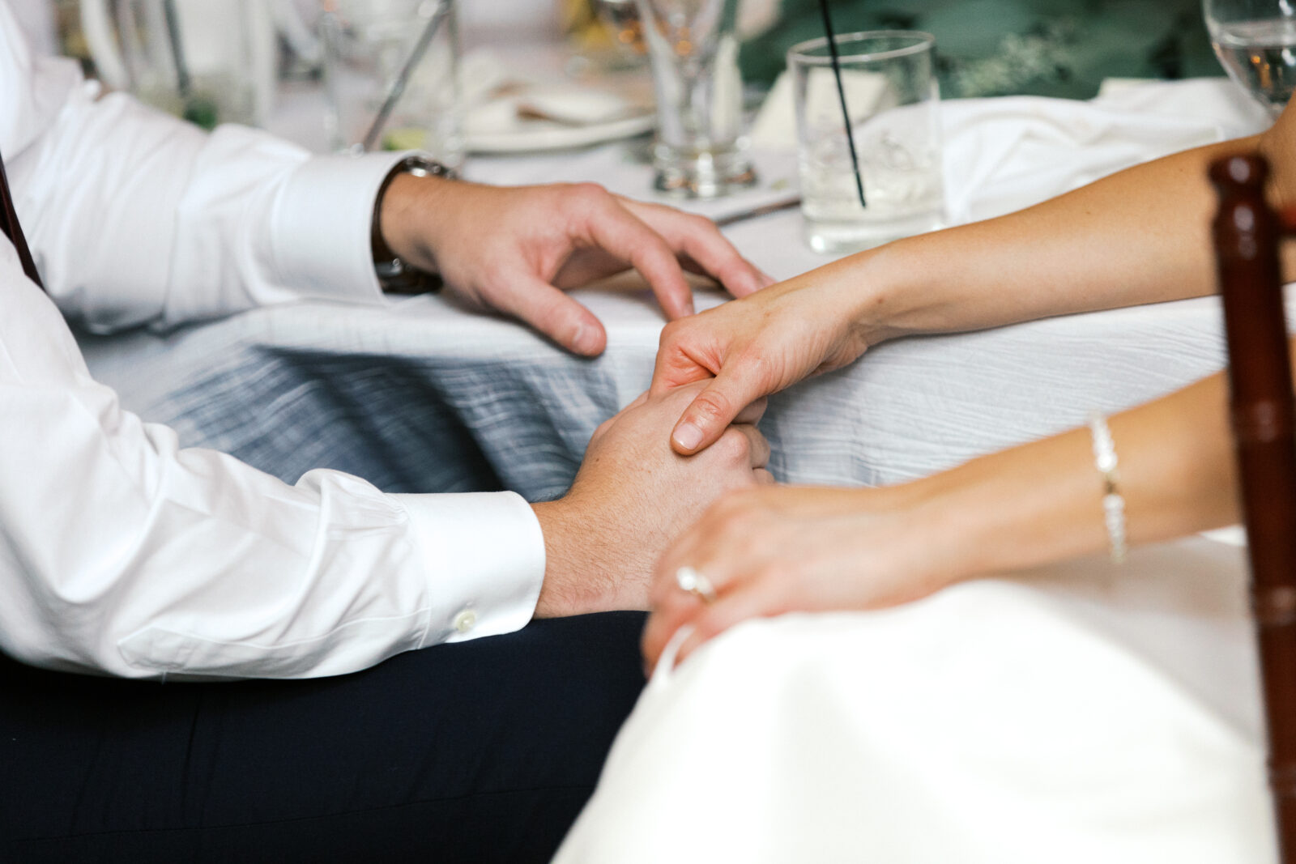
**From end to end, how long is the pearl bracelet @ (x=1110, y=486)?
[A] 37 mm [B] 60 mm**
[B] 60 mm

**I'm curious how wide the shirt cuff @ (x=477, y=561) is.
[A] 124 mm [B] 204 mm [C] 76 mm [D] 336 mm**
[C] 76 mm

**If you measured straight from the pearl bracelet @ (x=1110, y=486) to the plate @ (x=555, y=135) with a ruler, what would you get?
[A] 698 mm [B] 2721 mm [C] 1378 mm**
[A] 698 mm

